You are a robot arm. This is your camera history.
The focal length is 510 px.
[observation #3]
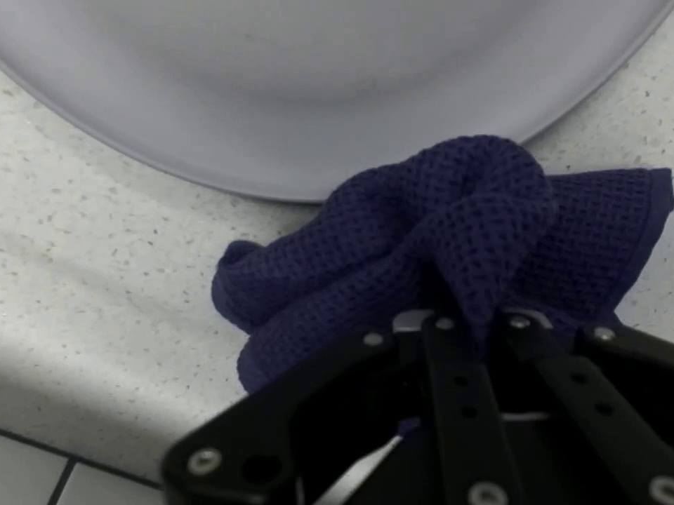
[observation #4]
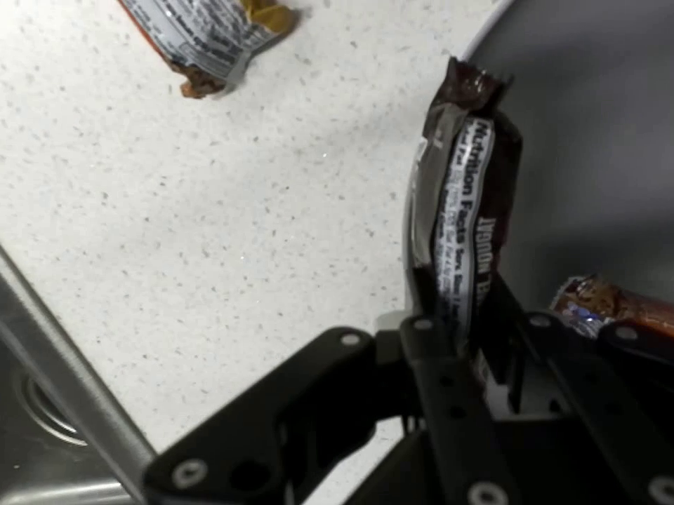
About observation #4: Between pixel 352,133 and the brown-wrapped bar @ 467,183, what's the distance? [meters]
0.080 meters
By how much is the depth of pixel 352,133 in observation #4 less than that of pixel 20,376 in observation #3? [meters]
0.091 meters
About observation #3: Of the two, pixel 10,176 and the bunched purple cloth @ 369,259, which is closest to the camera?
The bunched purple cloth @ 369,259
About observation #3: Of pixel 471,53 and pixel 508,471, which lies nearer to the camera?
Pixel 508,471
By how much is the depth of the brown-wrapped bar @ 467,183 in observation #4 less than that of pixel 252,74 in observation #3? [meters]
0.058 meters
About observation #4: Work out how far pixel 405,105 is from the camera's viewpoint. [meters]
0.194 meters
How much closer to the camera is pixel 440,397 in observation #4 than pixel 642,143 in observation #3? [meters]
0.118 meters
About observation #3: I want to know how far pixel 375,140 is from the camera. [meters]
0.204 meters
